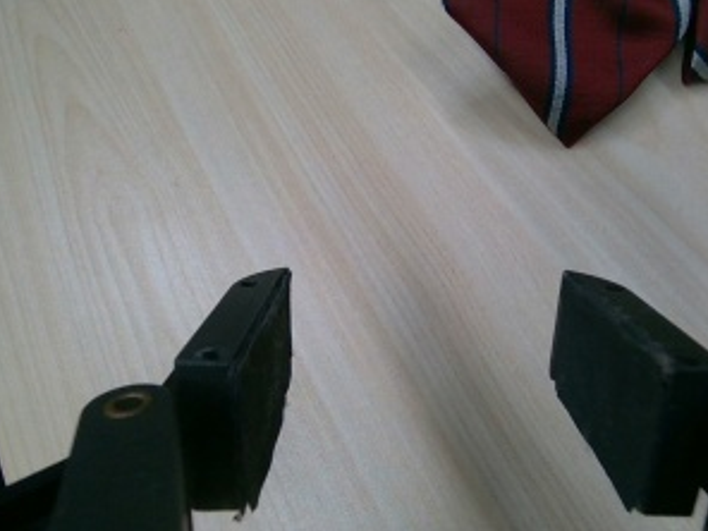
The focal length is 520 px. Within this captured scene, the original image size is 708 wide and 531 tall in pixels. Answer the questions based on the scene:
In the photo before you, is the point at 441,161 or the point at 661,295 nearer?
the point at 661,295

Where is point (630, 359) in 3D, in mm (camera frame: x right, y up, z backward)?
(40, -14, -73)

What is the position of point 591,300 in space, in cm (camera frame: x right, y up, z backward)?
(4.0, -0.6, -8.5)

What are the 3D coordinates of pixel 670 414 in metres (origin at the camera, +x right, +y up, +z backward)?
(0.042, -0.020, -0.066)

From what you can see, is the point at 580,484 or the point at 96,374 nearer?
the point at 580,484

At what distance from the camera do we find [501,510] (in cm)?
14.1

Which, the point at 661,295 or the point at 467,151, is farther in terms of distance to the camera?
the point at 467,151

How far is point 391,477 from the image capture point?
14.9cm

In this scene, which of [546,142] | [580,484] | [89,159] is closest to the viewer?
[580,484]

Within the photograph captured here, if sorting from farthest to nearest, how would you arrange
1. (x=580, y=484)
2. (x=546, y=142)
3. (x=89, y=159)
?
(x=89, y=159)
(x=546, y=142)
(x=580, y=484)

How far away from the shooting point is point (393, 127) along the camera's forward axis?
0.182 metres

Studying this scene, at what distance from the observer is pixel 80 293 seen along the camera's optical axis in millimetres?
189

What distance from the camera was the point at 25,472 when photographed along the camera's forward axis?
0.173 meters

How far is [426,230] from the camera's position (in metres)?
0.169

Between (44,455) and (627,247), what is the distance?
19.8 centimetres

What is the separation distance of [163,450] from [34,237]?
0.573 feet

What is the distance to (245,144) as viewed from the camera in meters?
0.193

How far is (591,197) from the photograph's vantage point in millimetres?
161

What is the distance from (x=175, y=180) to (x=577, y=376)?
15.7cm

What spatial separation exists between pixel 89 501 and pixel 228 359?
0.075 feet

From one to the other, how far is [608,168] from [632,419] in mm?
111

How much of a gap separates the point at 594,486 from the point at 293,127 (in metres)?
0.150

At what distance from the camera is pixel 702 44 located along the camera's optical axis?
15.3 centimetres
